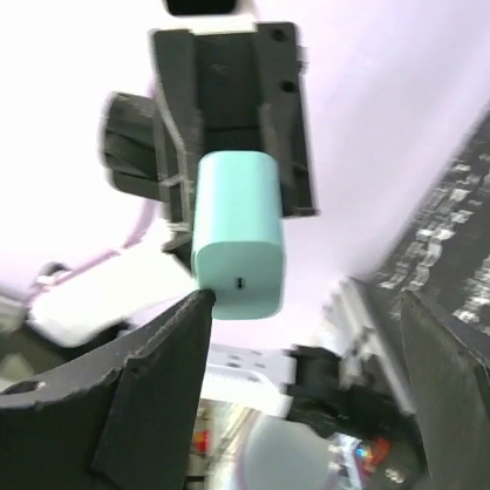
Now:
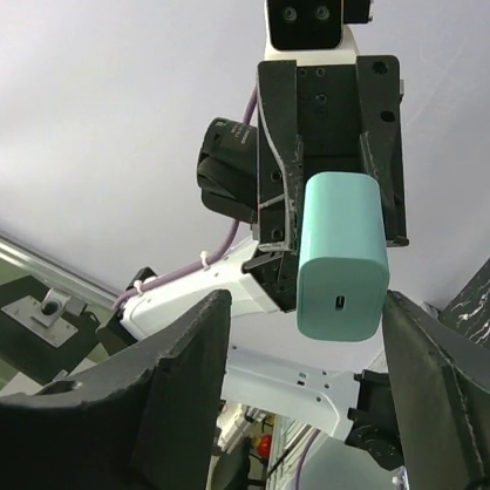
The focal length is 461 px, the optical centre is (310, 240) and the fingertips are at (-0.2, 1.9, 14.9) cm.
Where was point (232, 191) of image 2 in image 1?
[142, 169]
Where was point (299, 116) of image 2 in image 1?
[198, 88]
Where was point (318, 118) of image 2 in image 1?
[217, 90]
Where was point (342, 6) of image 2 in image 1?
out of view
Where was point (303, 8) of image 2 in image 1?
out of view
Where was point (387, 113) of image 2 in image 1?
[286, 83]
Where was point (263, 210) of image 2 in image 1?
[171, 188]
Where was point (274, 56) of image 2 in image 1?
[170, 25]
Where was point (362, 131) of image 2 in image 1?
[261, 103]
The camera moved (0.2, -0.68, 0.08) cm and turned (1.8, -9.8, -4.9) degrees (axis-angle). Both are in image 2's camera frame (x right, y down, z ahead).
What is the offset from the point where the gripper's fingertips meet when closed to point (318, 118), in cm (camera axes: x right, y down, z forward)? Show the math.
Match in image 1: (217, 90)
Lens distortion: too large to triangulate
Depth ≈ 24.6 cm
Right of the camera = (x - centre x) · depth / focal length = (318 - 310) · 24.6 / 461 = 0.4 cm
Down from the camera = (y - centre y) · depth / focal length = (118 - 240) · 24.6 / 461 = -6.5 cm
From the fingertips = (right, down, depth) - fingertips = (0.4, -6.5, 24.6) - (-0.2, 1.9, 14.9) = (0.6, -8.4, 9.7) cm
Would the fingertips close on that exact spot? no
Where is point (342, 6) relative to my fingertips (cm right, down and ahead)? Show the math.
Match in image 1: out of view, so can't triangulate
Depth ≈ 25.1 cm
Right of the camera ≈ 1.8 cm
Down from the camera ≈ -12.9 cm
From the fingertips = (right, down, depth) - fingertips = (1.8, -12.9, 25.1) - (-0.2, 1.9, 14.9) = (2.0, -14.8, 10.2) cm
Would the fingertips close on that exact spot? no
